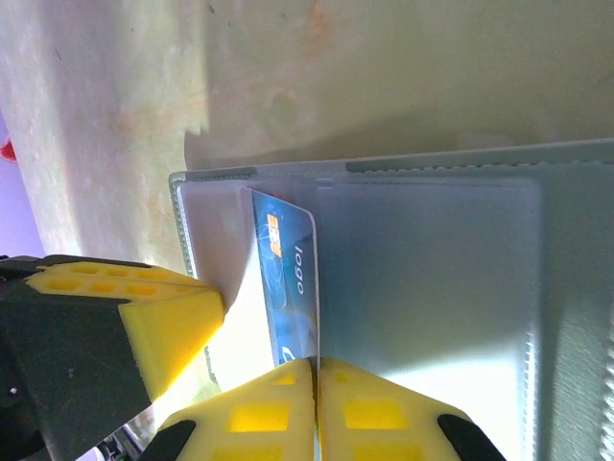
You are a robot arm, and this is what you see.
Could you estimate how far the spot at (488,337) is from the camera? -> approximately 76 mm
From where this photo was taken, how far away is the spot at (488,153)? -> approximately 75 mm
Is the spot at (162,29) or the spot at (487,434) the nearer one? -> the spot at (487,434)
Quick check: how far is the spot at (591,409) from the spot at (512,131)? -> approximately 53 mm
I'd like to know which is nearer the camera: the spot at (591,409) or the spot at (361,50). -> the spot at (591,409)
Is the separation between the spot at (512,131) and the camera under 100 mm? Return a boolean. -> true
